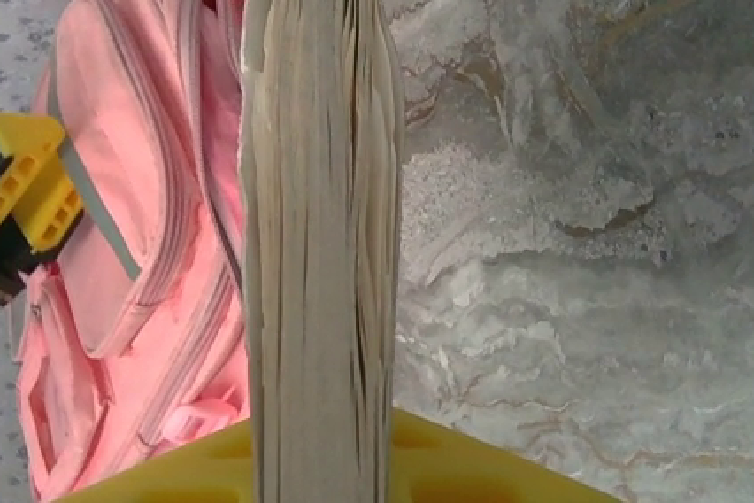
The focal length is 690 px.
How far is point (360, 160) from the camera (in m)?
0.062
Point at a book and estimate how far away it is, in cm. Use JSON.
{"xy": [323, 92], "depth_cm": 6.2}
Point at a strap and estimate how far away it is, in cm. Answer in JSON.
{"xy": [94, 208], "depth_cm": 36.1}
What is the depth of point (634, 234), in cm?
21.5
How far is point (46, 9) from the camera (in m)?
0.669
